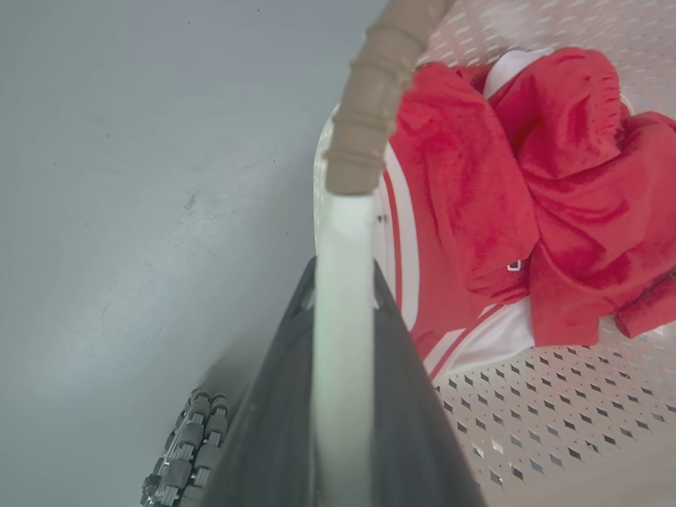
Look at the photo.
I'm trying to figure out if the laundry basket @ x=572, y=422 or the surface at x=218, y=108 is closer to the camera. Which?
the laundry basket @ x=572, y=422

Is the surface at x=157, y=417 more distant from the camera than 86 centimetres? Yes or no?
no

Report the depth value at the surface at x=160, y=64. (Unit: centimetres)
38.9 centimetres

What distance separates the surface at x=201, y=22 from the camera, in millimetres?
388 millimetres

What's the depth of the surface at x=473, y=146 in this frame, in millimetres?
207 millimetres

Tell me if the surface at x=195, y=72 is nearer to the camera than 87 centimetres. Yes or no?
yes

